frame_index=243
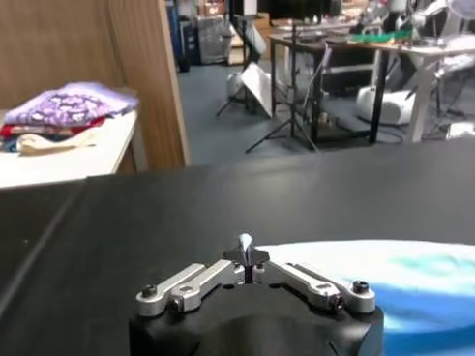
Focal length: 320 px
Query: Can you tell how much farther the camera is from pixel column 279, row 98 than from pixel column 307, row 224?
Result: 2.876m.
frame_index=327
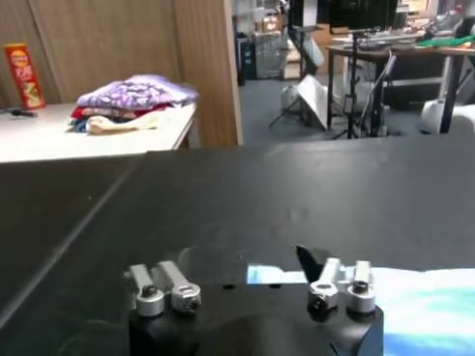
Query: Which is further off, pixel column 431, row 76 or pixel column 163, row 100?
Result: Pixel column 431, row 76.
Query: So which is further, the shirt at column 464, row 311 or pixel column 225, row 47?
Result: Pixel column 225, row 47.
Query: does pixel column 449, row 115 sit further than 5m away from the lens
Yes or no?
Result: No.
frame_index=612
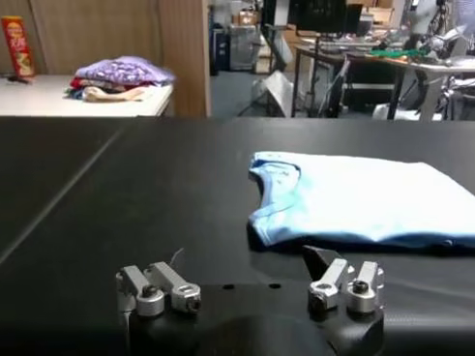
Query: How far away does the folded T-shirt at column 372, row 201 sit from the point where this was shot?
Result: 0.385m.
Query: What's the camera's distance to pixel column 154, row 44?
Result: 1.441m.
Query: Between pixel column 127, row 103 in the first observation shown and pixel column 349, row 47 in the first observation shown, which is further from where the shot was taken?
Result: Pixel column 349, row 47 in the first observation shown.
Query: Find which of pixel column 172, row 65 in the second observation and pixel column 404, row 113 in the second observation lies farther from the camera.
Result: Pixel column 404, row 113 in the second observation.
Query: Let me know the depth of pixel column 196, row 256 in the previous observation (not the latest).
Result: 0.299m.
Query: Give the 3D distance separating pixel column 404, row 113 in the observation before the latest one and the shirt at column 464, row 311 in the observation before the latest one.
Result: 3.622m.
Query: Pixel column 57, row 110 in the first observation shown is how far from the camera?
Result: 0.703m.
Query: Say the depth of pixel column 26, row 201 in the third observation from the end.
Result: 0.496m.
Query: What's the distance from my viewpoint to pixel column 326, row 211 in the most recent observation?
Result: 0.357m.
